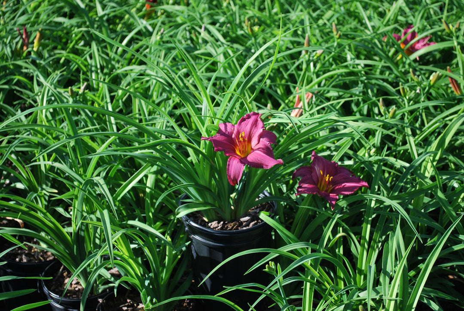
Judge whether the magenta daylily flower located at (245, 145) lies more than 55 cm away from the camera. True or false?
True
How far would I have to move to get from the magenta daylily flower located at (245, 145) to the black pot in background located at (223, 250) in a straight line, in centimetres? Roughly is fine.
17 cm
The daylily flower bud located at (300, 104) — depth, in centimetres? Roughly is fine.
116 cm
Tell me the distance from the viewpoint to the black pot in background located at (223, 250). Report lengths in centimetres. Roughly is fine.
93 cm
